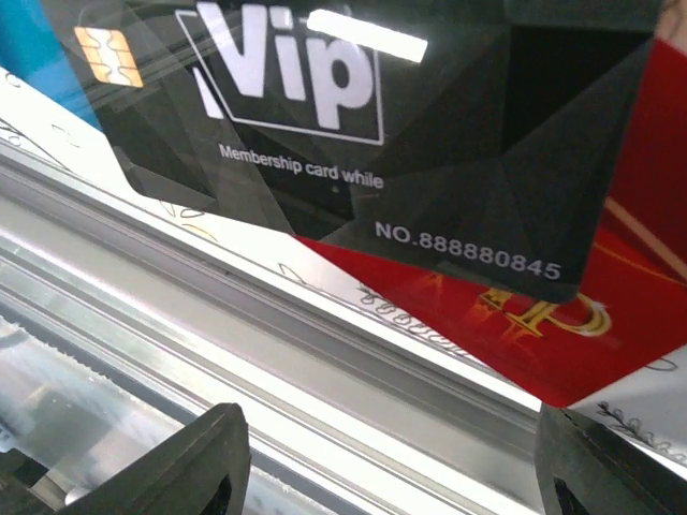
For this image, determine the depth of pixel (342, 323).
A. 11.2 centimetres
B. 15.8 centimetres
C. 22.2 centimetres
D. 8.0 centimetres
A
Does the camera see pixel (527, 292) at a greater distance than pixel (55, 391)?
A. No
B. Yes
A
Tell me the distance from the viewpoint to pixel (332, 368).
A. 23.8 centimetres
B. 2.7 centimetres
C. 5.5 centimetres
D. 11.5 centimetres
D
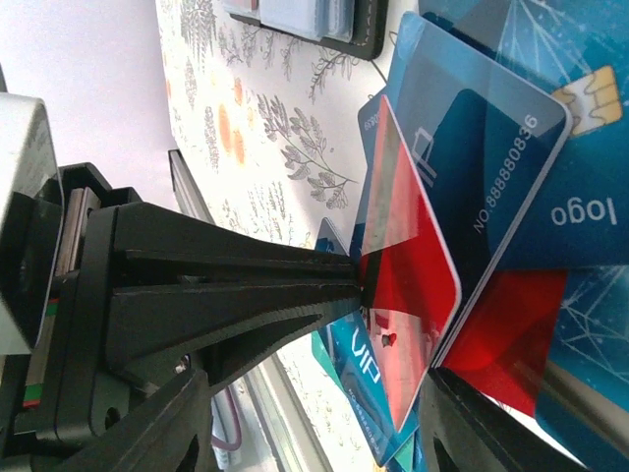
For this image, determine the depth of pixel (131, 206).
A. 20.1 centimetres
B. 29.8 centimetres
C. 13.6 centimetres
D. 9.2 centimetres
C
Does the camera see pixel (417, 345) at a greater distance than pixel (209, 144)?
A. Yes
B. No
B
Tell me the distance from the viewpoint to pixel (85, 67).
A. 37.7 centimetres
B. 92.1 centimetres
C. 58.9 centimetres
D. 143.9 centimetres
C
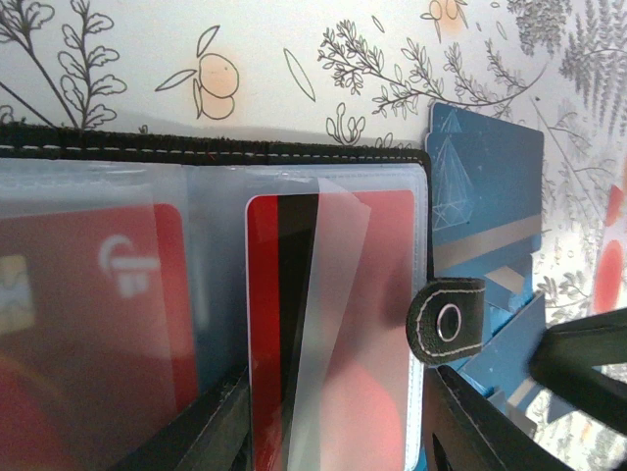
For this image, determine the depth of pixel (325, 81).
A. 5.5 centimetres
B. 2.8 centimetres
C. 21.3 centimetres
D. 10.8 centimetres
D
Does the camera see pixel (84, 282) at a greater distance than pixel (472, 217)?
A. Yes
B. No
B
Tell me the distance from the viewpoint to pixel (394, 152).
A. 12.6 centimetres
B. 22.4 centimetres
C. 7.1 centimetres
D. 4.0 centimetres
A
